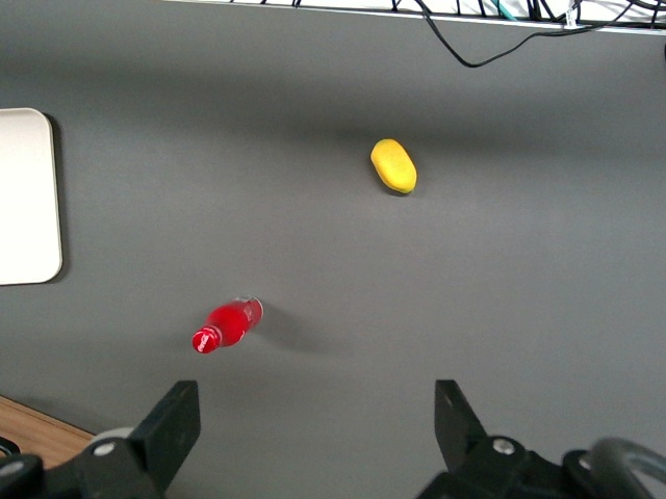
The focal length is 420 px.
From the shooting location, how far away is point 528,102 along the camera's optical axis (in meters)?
0.616

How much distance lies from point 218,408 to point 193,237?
272 mm

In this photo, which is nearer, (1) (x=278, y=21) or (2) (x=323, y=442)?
(1) (x=278, y=21)

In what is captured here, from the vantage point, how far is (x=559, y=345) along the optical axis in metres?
0.638

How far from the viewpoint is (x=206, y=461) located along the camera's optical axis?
663 mm

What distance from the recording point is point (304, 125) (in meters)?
0.620

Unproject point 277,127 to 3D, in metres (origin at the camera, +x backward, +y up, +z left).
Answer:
(-0.620, 0.179, 0.093)

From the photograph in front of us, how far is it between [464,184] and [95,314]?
60.2cm

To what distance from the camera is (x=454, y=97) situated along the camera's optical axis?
2.026 ft

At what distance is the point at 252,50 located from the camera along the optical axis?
61.4 centimetres

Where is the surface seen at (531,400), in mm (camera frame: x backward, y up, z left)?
(-649, -241, -299)

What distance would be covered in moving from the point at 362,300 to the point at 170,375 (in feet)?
1.094

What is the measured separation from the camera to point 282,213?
628 mm

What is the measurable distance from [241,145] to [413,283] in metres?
0.334

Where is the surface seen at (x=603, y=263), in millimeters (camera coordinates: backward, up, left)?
(-629, -26, -398)

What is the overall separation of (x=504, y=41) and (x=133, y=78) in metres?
0.552

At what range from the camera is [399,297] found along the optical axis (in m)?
0.633

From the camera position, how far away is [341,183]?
62.4 centimetres

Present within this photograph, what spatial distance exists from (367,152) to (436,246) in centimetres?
17.7
